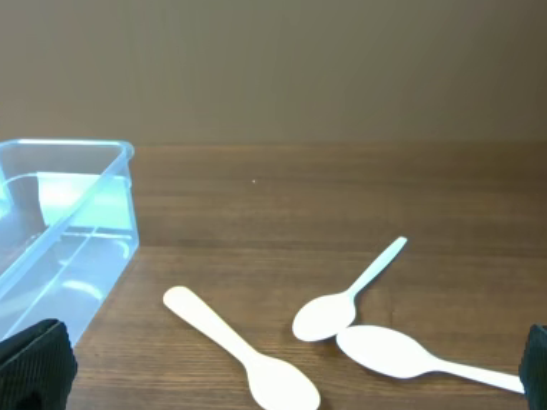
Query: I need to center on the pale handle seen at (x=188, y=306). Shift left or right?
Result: left
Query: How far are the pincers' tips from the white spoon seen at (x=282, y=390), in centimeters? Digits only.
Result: 21.8
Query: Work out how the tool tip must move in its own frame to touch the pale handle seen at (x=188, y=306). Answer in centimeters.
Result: 8.6 to the left; 17.2 down; 21.5 forward
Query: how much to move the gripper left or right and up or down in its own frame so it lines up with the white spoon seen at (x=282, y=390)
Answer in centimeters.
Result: 0.9 to the left; 17.1 down
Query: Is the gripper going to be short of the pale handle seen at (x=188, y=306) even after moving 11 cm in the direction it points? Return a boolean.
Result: True
